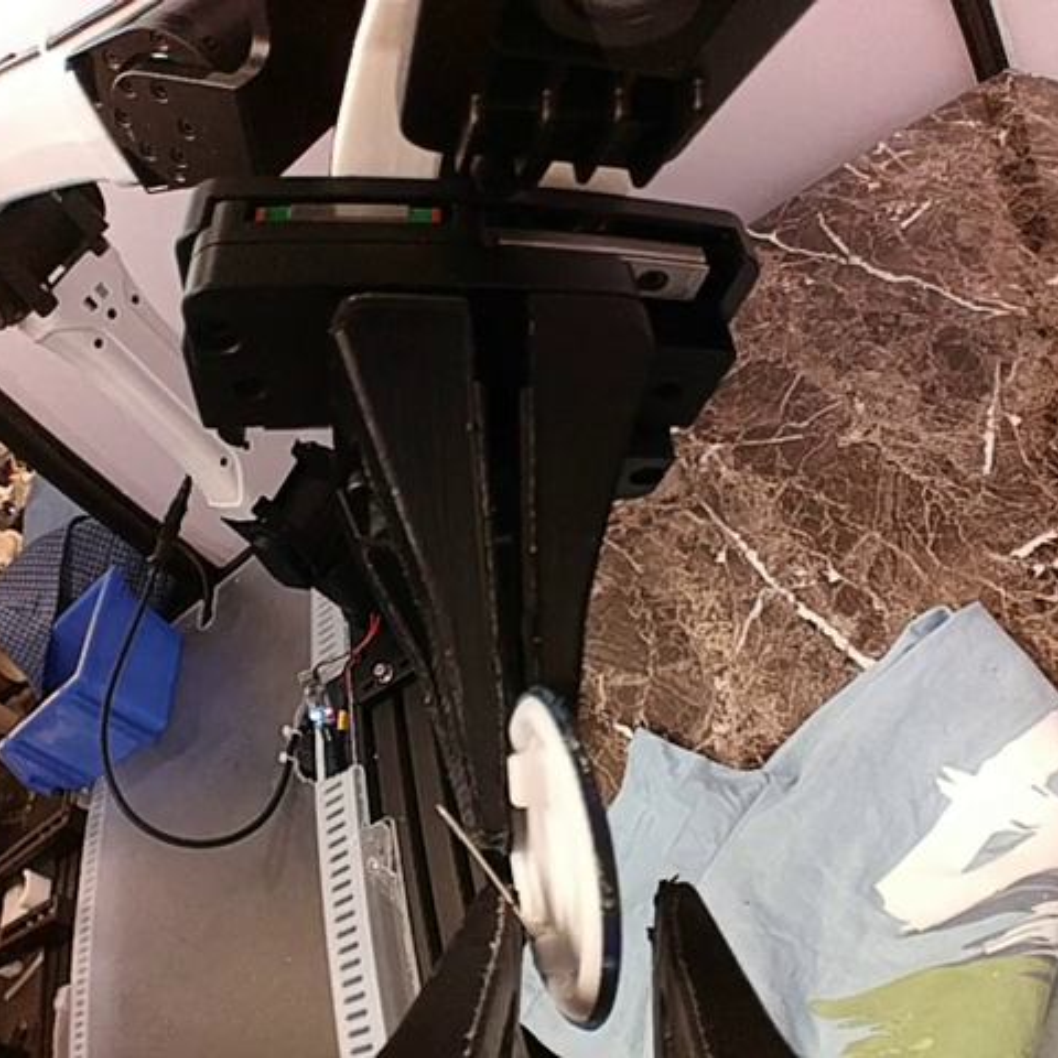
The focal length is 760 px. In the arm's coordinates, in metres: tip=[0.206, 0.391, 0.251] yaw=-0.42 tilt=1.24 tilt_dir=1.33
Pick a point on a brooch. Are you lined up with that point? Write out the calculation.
Brooch: pixel (552, 838)
Spot straight below the gripper: (830, 1006)
Error right in the picture ≈ 0.002 m
Error up in the picture ≈ 0.006 m
Picture right, in the arm's axes = (cos(yaw), sin(yaw)) = (cos(-0.42), sin(-0.42)) = (0.913, -0.408)
Picture up, in the arm's axes = (-sin(yaw), cos(yaw)) = (0.408, 0.913)
Move = error right * picture right + error up * picture up = 0.002 * (0.913, -0.408) + 0.006 * (0.408, 0.913) = (0.004, 0.005) m
New position = tip + move = (0.206, 0.391) + (0.004, 0.005) = (0.210, 0.396) m
Distance to move = sqrt(0.004^2 + 0.005^2) = 0.006 m
Lined up (within 0.02 m)? 0.006 < 0.02, so yes
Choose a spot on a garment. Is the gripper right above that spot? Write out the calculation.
Garment: pixel (964, 838)
Spot straight below the gripper: (830, 1006)
Error right in the picture ≈ 0.052 m
Error up in the picture ≈ 0.052 m
Picture right, in the arm's axes = (cos(yaw), sin(yaw)) = (cos(-0.42), sin(-0.42)) = (0.913, -0.408)
Picture up, in the arm's axes = (-sin(yaw), cos(yaw)) = (0.408, 0.913)
Move = error right * picture right + error up * picture up = 0.052 * (0.913, -0.408) + 0.052 * (0.408, 0.913) = (0.069, 0.026) m
New position = tip + move = (0.206, 0.391) + (0.069, 0.026) = (0.275, 0.417) m
Distance to move = sqrt(0.069^2 + 0.026^2) = 0.074 m
Lined up (within 0.02 m)? 0.074 >= 0.02, so no
